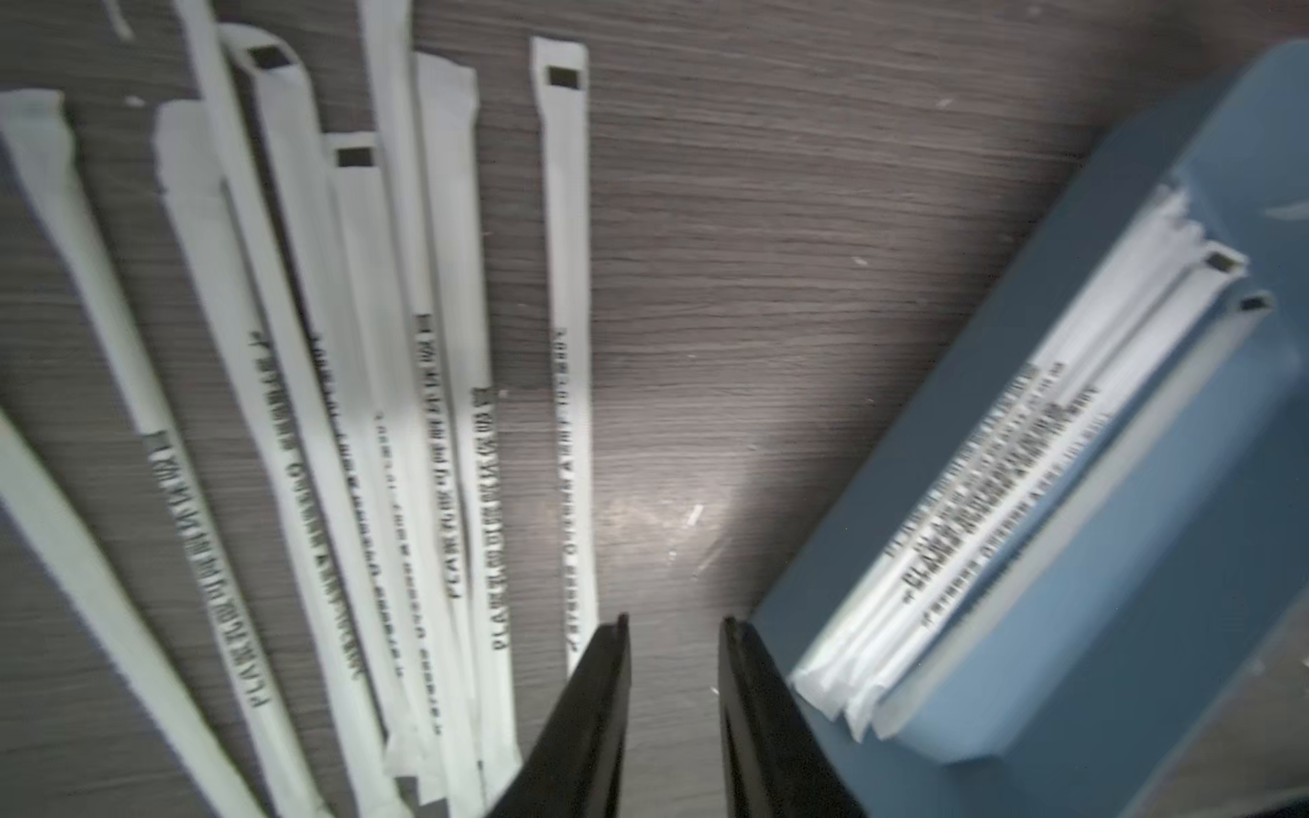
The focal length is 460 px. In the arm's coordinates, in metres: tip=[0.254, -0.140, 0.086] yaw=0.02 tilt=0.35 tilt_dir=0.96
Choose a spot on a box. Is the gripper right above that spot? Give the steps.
Box: pixel (1134, 639)
Going straight down, the gripper lands at: (620, 509)
Error right in the image: about 0.238 m
Error up in the image: about -0.080 m
Image right, in the arm's axes = (cos(yaw), sin(yaw)) = (cos(0.02), sin(0.02)) = (1.000, 0.020)
Image up, in the arm's axes = (-sin(yaw), cos(yaw)) = (-0.020, 1.000)
Move = error right * image right + error up * image up = 0.238 * (1.000, 0.020) + (-0.080) * (-0.020, 1.000) = (0.240, -0.075) m
Goal = tip + move = (0.254, -0.140) + (0.240, -0.075) = (0.494, -0.215) m
Length of the move = sqrt(0.240^2 + (-0.075)^2) = 0.251 m
Lined up (within 0.02 m)? 0.251 >= 0.02, so no
